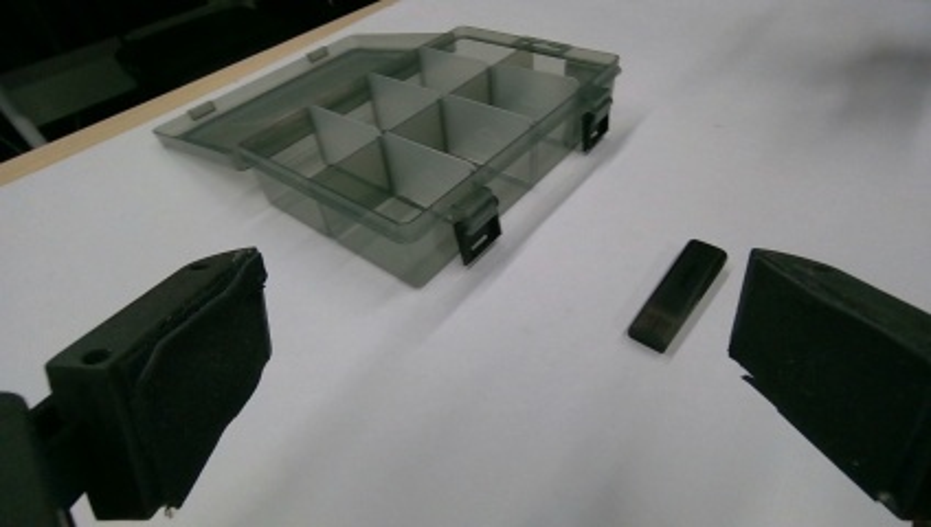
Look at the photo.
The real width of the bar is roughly 17 millimetres.
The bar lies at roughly 200 millimetres from the camera.
